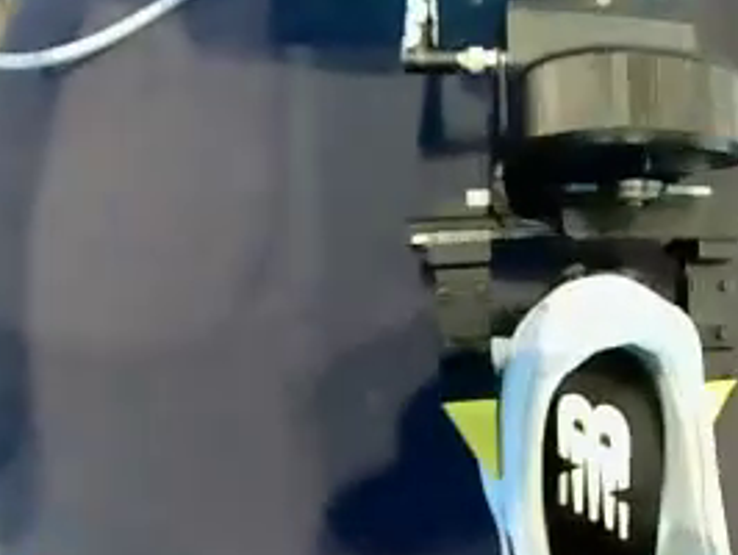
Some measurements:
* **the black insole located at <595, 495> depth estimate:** 20.5 cm
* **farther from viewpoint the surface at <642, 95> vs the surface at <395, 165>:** the surface at <395, 165>
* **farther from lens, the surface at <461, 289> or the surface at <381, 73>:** the surface at <381, 73>
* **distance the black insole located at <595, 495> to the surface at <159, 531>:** 22.4 cm
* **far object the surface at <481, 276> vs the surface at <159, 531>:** the surface at <159, 531>
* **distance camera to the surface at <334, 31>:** 31.7 cm
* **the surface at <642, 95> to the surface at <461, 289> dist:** 10.3 cm
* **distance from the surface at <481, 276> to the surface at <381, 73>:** 14.9 cm
